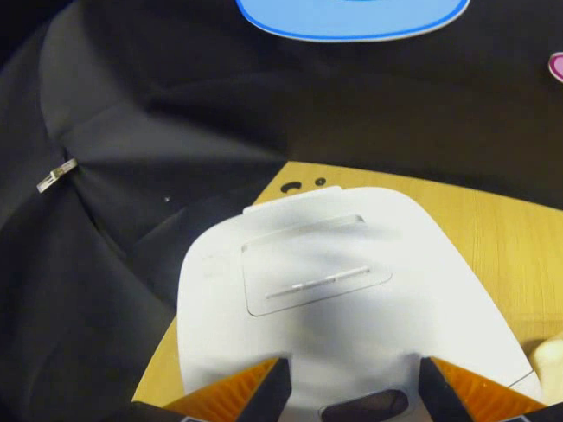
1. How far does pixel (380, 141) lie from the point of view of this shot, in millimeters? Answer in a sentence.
Pixel (380, 141) has a depth from the camera of 446 mm.
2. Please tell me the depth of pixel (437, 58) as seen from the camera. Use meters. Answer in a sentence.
Pixel (437, 58) lies at roughly 0.266 m from the camera.
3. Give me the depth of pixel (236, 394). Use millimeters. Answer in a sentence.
The depth of pixel (236, 394) is 98 mm.
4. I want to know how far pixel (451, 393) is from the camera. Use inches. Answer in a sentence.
From where the picture was taken, pixel (451, 393) is about 3.0 in away.
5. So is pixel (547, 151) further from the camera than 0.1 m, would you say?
Yep
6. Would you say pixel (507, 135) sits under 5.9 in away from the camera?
Nope
